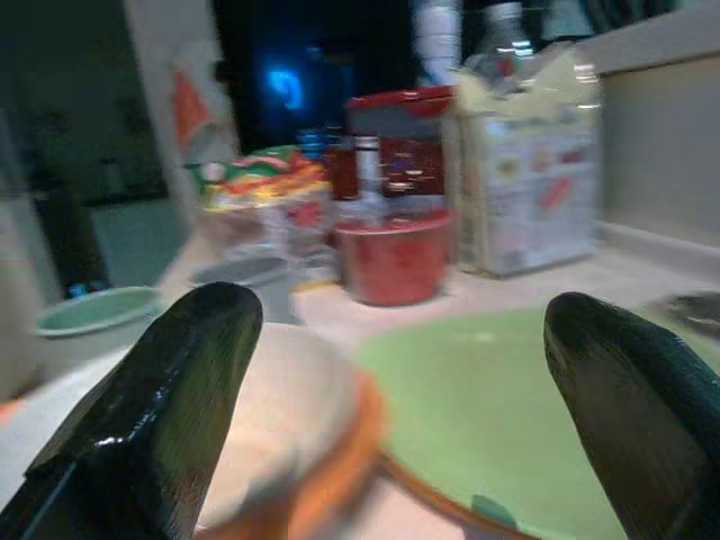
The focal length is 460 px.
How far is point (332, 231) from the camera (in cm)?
52.2
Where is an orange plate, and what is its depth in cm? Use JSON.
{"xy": [290, 516], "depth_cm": 14.7}
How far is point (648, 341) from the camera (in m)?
0.07
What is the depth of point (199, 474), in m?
0.07
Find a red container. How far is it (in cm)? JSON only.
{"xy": [396, 258], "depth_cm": 44.2}
